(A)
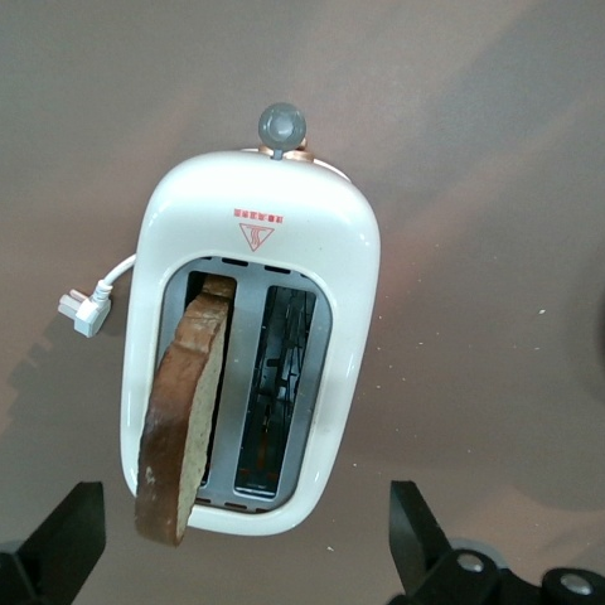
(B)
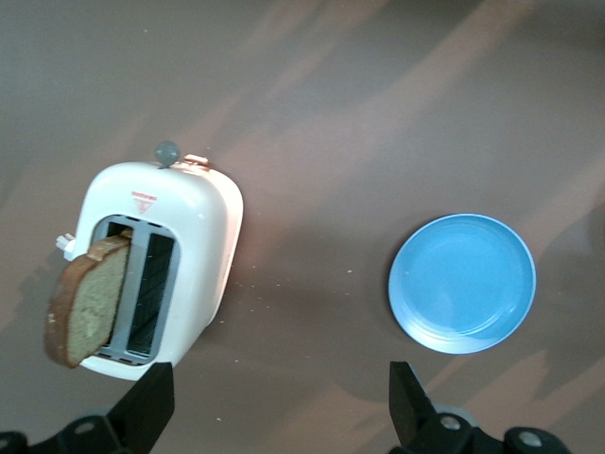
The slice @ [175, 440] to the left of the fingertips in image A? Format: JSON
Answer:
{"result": true}
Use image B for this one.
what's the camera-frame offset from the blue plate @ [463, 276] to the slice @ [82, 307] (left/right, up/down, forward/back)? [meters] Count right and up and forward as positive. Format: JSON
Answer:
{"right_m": -0.412, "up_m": 0.000, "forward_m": -0.212}
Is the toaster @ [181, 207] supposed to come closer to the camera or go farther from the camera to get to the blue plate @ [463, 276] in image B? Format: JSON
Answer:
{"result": "farther"}
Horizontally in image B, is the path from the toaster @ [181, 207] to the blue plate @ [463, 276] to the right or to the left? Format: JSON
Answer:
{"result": "right"}
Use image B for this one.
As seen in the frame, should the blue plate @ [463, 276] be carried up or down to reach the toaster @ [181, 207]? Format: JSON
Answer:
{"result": "up"}
